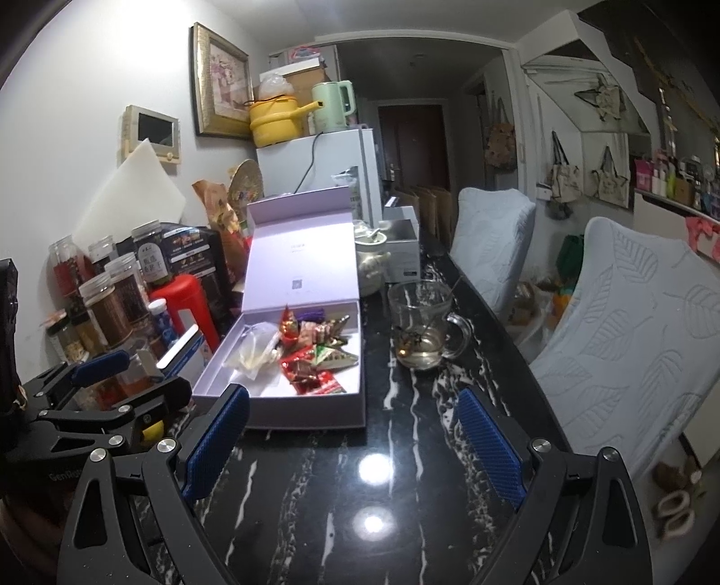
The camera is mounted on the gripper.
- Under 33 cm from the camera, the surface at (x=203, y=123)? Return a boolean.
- False
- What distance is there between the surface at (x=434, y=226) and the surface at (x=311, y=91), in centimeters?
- About 87.6 cm
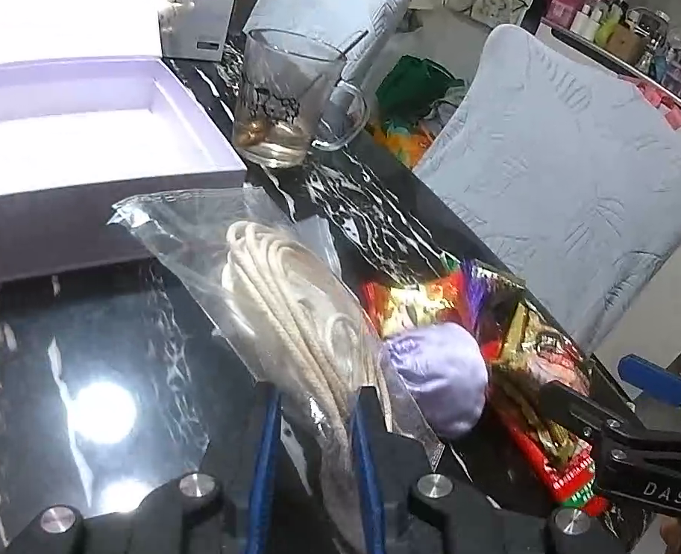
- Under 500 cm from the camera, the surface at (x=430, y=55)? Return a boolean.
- True
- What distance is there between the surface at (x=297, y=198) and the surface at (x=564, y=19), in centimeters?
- About 171.1 cm
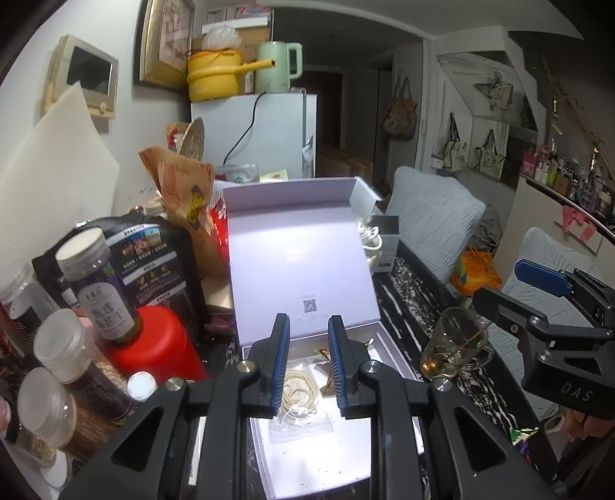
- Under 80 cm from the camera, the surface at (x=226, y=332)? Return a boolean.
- True
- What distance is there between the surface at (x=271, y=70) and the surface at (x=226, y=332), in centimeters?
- About 93.5 cm
